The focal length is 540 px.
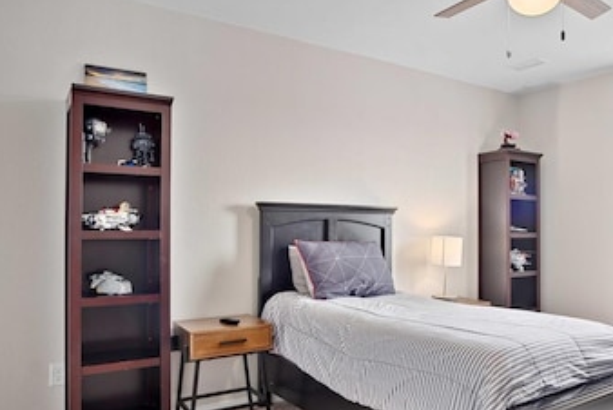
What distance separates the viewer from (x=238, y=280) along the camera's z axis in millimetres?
3770

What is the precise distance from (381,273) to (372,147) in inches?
44.6

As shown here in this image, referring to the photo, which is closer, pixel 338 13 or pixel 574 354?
pixel 574 354

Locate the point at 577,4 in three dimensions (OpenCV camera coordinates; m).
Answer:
(1.32, -0.98, 2.48)

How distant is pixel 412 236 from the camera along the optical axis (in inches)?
178

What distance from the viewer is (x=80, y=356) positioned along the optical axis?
117 inches

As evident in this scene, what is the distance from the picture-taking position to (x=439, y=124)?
473 centimetres

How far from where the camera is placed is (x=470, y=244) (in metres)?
4.84

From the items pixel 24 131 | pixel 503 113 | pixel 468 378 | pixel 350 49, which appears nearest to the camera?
pixel 468 378

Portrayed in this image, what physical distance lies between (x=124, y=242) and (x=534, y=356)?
2.45m

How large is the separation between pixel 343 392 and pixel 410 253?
2.01 meters

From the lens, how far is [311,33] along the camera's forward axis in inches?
154

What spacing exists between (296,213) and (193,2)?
1.49 metres

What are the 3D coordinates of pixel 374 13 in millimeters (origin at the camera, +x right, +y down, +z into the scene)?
(459, -1230, 3499)

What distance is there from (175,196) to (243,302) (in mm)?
842

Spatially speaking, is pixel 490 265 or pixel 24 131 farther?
pixel 490 265

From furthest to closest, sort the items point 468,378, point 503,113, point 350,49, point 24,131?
1. point 503,113
2. point 350,49
3. point 24,131
4. point 468,378

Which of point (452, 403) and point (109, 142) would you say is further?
point (109, 142)

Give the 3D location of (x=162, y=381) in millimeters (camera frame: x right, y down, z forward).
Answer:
(-775, 987, 3094)

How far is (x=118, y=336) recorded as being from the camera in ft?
11.0

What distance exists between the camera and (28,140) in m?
3.24

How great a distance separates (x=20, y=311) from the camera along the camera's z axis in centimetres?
317

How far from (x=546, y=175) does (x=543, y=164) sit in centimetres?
12
